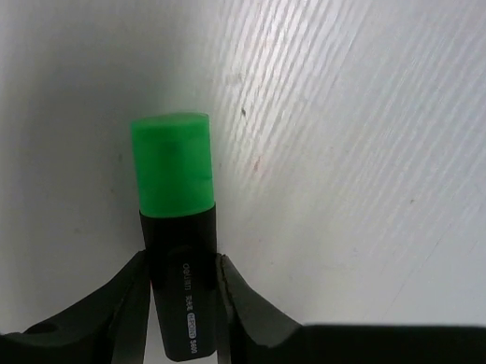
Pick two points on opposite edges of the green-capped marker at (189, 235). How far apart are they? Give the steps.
Actual span ≈ 2.6 cm
Edge pixels: (145, 239), (215, 234)
Apparent span = √((215 - 145)² + (239 - 234)²) = 70 px
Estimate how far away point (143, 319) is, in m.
0.11
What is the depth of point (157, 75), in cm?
12.9
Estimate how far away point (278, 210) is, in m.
0.15
